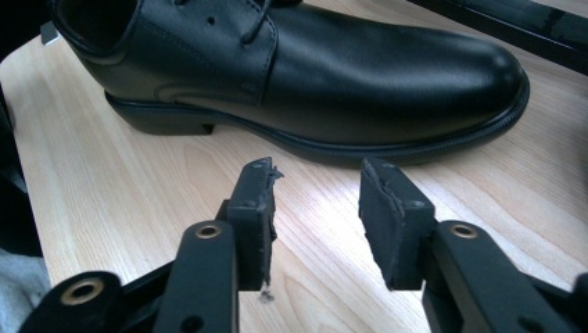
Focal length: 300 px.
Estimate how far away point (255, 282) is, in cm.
7.8
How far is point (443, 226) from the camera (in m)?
0.071
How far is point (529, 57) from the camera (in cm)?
19.8
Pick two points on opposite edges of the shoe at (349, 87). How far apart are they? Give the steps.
Actual size ≈ 25.2 cm
Edge pixels: (70, 43), (521, 115)
Size in the image = sqrt((521 - 70)^2 + (115 - 43)^2) = 457 px
